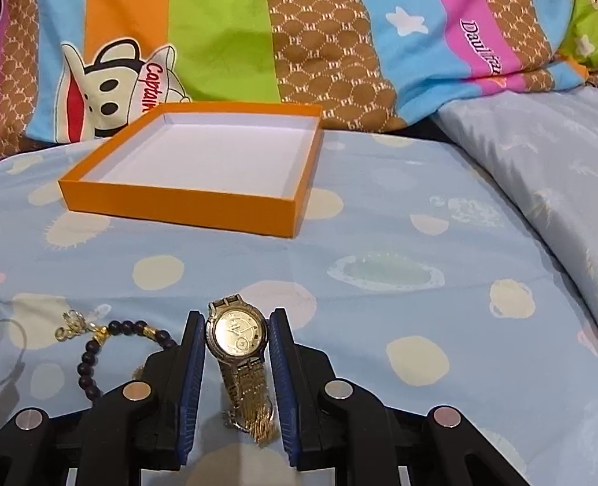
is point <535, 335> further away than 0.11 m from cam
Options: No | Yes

Yes

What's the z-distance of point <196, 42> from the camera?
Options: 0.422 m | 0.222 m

0.422 m

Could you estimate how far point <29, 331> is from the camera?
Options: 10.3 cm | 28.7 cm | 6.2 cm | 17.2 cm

17.2 cm

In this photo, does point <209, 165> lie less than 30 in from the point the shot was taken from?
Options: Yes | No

Yes

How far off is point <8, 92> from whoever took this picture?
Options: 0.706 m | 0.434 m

0.434 m

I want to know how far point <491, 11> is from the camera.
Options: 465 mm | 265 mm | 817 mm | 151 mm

465 mm

